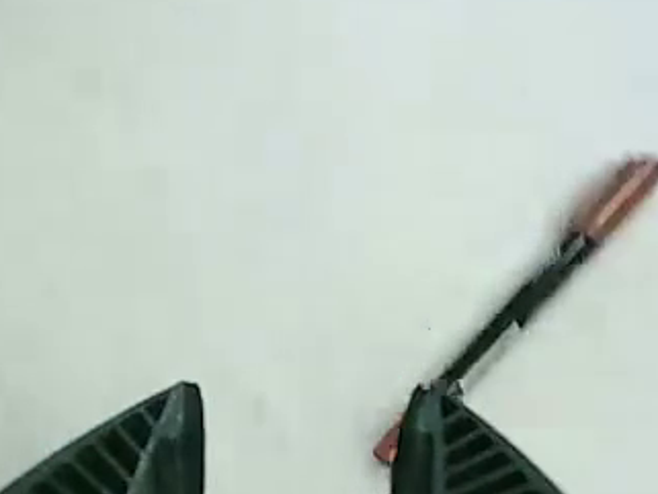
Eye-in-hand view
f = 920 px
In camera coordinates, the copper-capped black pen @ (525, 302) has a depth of 32.8 centimeters.
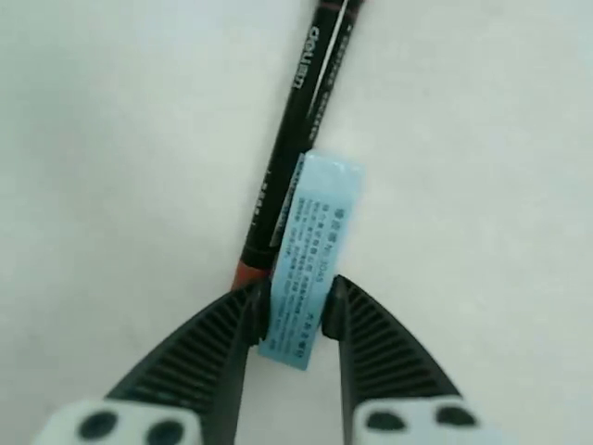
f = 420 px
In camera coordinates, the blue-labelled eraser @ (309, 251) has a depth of 12.4 centimeters.
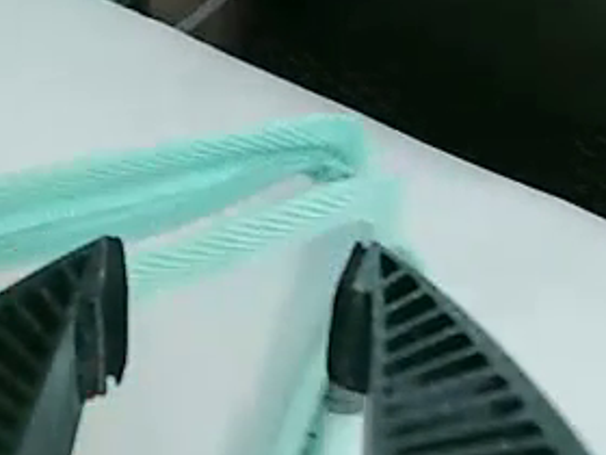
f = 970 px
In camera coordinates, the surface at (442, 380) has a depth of 10.8 centimeters.
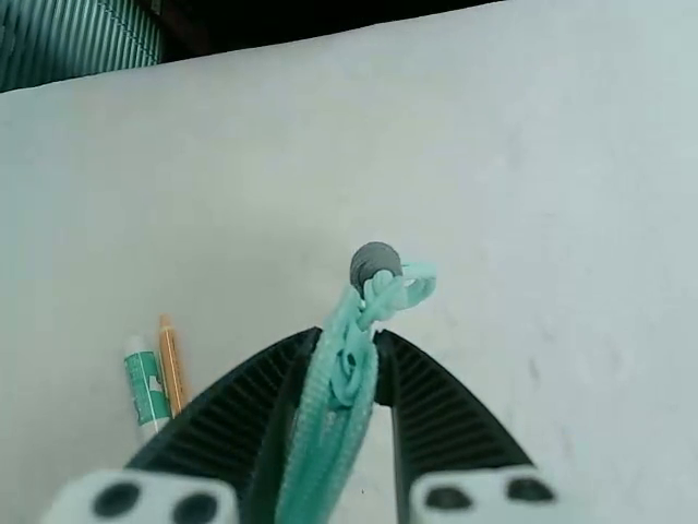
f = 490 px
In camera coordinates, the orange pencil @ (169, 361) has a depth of 34.6 centimeters.
